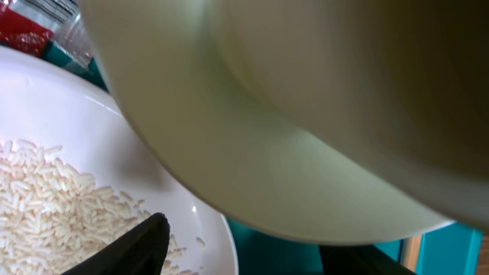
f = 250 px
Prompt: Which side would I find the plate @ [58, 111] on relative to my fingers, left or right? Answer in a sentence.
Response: To line up with the plate @ [58, 111], the gripper must shift left.

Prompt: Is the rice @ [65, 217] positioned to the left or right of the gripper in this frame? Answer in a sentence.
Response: Relative to the gripper, the rice @ [65, 217] is on the left.

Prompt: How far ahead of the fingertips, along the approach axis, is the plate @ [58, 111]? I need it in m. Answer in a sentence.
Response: The remaining forward travel before the fingers are even with the plate @ [58, 111] is 0.018 m.

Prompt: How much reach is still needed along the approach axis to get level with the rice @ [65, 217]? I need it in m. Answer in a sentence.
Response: To be level with the rice @ [65, 217], the gripper must still advance 0.009 m.

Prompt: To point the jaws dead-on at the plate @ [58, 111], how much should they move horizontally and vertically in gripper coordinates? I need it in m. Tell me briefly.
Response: Go 0.071 m left and 0.040 m up.

